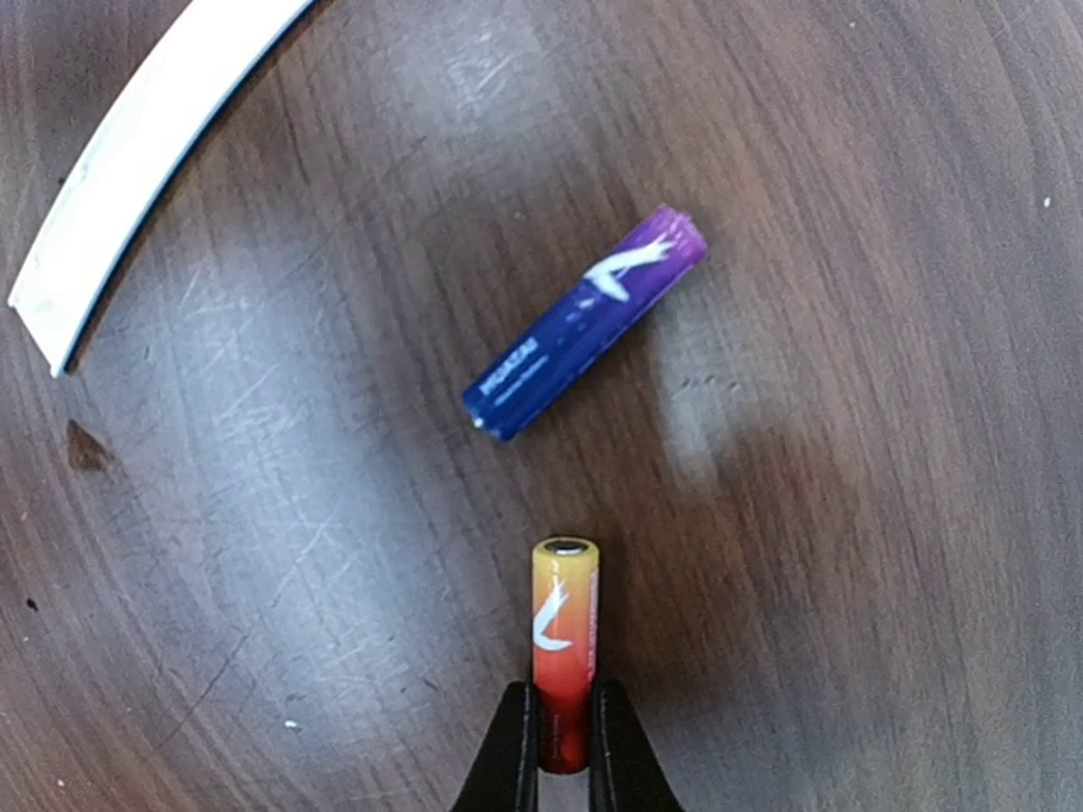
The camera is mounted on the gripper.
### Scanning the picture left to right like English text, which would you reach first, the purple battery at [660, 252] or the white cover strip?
the white cover strip

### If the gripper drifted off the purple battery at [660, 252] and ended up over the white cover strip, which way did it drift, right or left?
left

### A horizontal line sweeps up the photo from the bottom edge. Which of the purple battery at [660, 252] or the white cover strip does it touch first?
the purple battery

